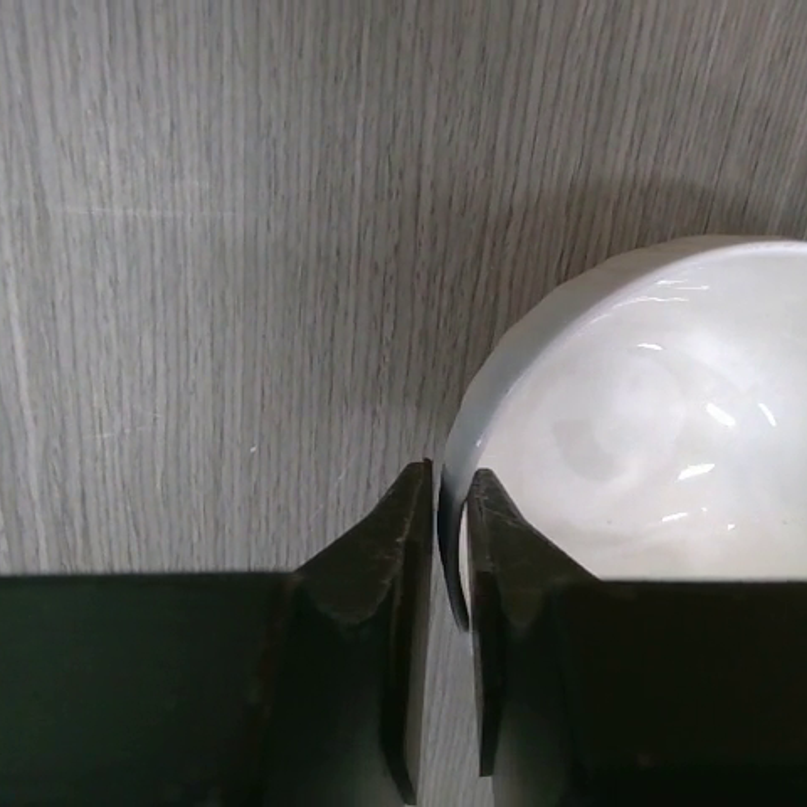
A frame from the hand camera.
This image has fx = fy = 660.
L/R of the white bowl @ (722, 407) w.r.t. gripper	right
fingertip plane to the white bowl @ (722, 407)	1.0 inches
